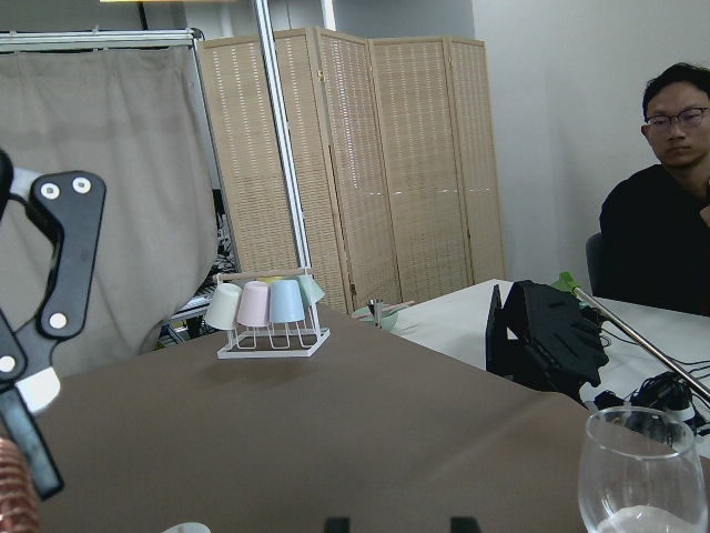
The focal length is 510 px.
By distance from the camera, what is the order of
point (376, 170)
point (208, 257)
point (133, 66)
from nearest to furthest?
point (133, 66) → point (208, 257) → point (376, 170)

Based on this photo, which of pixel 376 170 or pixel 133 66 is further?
pixel 376 170

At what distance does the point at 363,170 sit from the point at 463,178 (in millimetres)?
591

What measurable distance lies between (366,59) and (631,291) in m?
1.346

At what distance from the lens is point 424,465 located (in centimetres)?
65.9

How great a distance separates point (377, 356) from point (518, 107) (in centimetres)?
243.6

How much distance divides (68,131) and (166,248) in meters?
0.482

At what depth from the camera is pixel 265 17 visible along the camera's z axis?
4.240 feet

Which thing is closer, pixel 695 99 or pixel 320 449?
pixel 320 449

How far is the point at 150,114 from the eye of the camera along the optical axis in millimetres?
1759

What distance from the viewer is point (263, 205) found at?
189.8 centimetres

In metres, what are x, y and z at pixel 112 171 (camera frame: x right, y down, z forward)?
(-0.817, -0.313, 1.718)

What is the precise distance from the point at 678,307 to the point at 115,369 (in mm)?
1420

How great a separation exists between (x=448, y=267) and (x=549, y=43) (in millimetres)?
1357

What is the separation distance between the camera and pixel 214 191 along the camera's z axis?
1.971 meters

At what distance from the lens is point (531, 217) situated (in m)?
3.103

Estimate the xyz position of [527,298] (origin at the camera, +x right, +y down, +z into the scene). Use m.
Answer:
(0.325, 0.063, 0.976)

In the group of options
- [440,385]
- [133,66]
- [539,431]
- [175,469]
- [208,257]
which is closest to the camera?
[539,431]

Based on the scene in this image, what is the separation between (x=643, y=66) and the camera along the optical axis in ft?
7.706

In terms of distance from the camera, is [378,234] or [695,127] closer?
[695,127]

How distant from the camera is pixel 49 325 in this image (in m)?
0.168

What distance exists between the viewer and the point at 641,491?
0.316 metres

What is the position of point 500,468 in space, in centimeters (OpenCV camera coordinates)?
(17.8, 25.0, 63.0)
